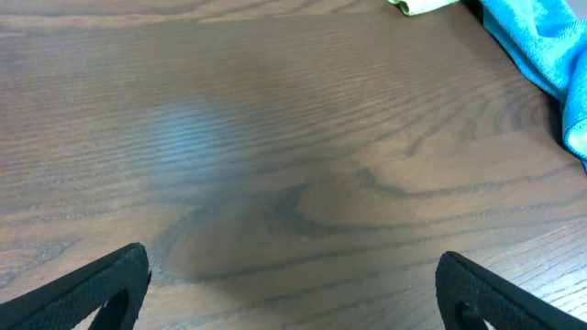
Input: vertical gripper-frame offset to the blue cloth near <538, 31>?
Output: Seen from the wrist camera, the blue cloth near <538, 31> sits off the gripper axis vertically, at 7 cm up.
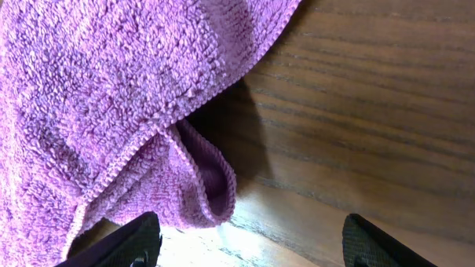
Input: vertical gripper-frame offset to the purple cloth near <114, 64>?
Output: Seen from the wrist camera, the purple cloth near <114, 64> sits off the gripper axis vertically, at 6 cm up.
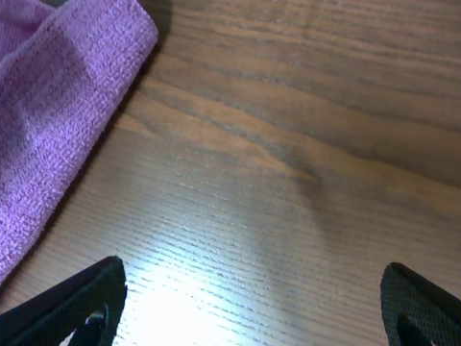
Input: vertical gripper-frame offset to the purple cloth near <44, 61>?
Output: Seen from the wrist camera, the purple cloth near <44, 61> sits off the gripper axis vertically, at 5 cm up.
